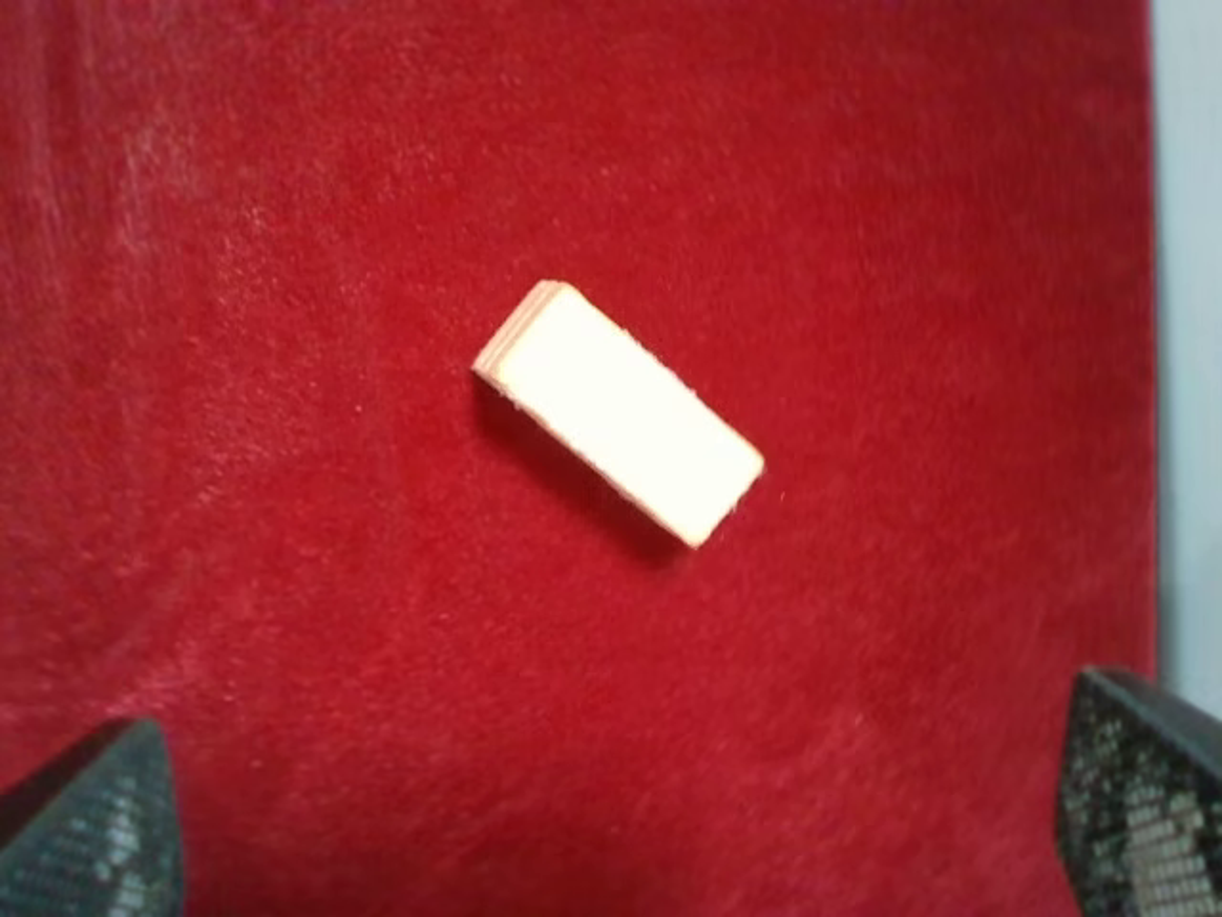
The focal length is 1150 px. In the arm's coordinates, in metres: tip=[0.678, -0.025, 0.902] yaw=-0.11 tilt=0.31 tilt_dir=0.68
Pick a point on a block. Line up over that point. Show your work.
Block: at (562, 362)
Where the gripper would land: (471, 473)
Offset right in the picture ≈ 0.017 m
Offset up in the picture ≈ 0.030 m
Picture right, in the arm's axes = (cos(yaw), sin(yaw)) = (cos(-0.11), sin(-0.11)) = (0.994, -0.110)
Picture up, in the arm's axes = (-sin(yaw), cos(yaw)) = (0.110, 0.994)
Move = offset right × picture right + offset up × picture up = 0.017 × (0.994, -0.110) + 0.030 × (0.110, 0.994) = (0.020, 0.028) m
Target = tip + move = (0.678, -0.025) + (0.020, 0.028) = (0.698, 0.003) m
Length of the move = √(0.020² + 0.028²) = 0.034 m
Lined up to begin with (within 0.02 m)? 0.034 ≥ 0.02, so no
